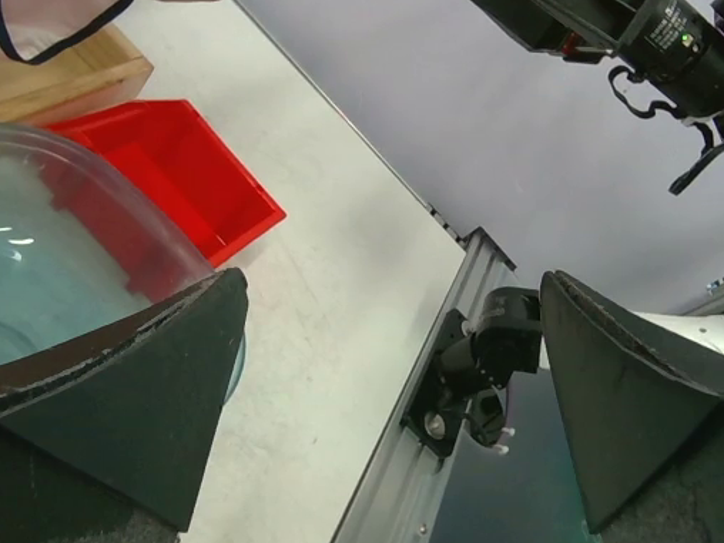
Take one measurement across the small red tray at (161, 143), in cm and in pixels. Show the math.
Real size ≈ 17.1 cm
Edges: (110, 109), (262, 234)
Size in pixels = √((262 - 110)² + (234 - 109)²) = 197 px
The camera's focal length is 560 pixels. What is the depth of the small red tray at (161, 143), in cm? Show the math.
Distance from the camera = focal length · real size / size in pixels = 560 · 17.1 / 197 = 48.6 cm
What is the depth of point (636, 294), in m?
0.88
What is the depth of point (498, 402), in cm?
67.6
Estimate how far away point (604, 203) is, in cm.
82.4
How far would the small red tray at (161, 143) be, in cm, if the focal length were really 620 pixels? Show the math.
Distance from the camera = focal length · real size / size in pixels = 620 · 17.1 / 197 = 53.8 cm
